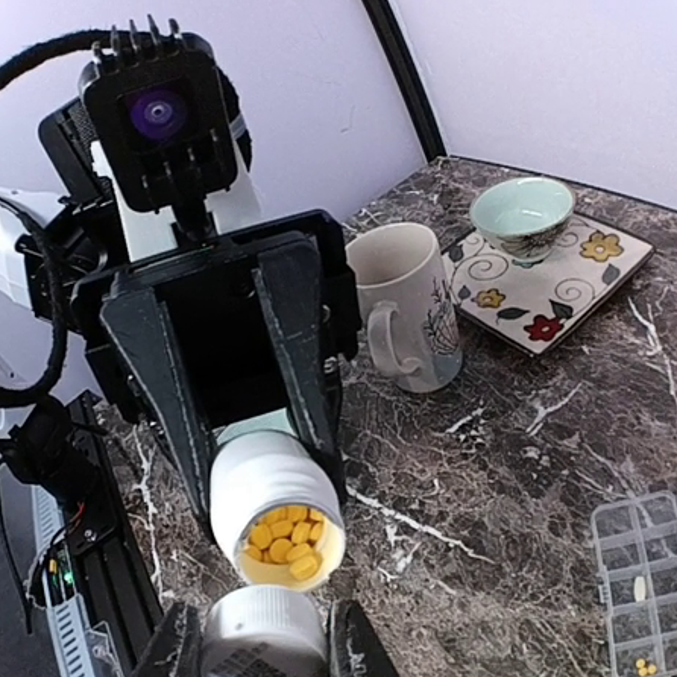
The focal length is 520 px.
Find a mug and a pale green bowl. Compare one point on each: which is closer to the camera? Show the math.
Mug: pixel (406, 340), depth ~ 42.3 cm
Pale green bowl: pixel (521, 214), depth ~ 51.9 cm
Comparison: 42.3 < 51.9
Answer: mug
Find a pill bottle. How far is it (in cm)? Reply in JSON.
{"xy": [264, 472], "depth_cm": 10.5}
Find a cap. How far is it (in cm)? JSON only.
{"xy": [264, 641], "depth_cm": 8.4}
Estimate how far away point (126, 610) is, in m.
0.442
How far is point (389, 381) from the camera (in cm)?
50.8
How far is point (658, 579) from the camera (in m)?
0.255
